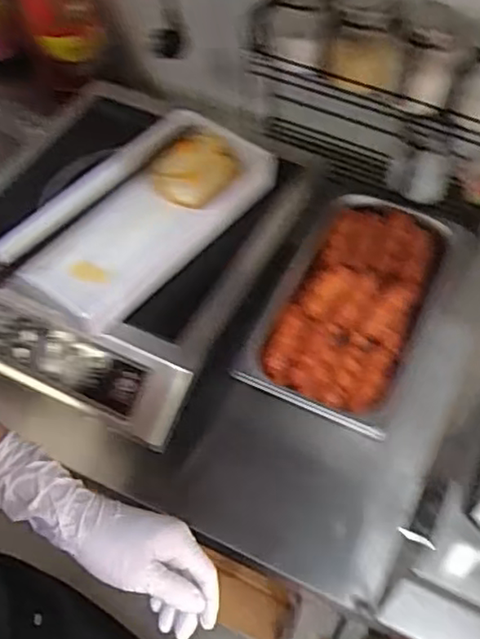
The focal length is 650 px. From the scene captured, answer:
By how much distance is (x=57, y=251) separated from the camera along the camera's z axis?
705 millimetres

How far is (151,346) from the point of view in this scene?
2.164ft

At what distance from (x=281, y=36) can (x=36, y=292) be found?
0.439m

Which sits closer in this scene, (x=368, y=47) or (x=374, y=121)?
(x=368, y=47)

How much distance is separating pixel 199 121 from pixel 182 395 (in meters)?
0.344

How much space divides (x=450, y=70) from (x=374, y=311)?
0.291 meters

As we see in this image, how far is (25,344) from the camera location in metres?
0.684

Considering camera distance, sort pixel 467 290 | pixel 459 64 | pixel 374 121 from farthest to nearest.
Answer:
pixel 374 121 → pixel 467 290 → pixel 459 64

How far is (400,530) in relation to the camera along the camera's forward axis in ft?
2.190

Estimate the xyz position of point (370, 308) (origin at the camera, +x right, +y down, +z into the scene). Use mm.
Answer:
(150, -13, 741)

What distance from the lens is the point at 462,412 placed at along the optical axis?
768 millimetres

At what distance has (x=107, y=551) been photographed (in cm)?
44.5

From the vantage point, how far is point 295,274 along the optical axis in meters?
0.768

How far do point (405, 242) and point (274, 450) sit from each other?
11.93 inches

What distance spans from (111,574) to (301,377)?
12.92 inches

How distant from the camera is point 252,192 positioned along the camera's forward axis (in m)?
0.756

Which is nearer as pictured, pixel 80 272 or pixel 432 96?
pixel 80 272

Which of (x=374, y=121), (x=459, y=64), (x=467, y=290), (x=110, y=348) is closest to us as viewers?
(x=110, y=348)

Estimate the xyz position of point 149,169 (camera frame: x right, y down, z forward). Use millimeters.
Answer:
(-103, -171, 761)

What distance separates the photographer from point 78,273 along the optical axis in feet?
2.308

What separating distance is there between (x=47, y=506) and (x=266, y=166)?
474mm

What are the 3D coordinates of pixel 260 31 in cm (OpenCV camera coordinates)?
(2.7, -35.9, 83.3)

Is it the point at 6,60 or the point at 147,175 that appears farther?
the point at 6,60
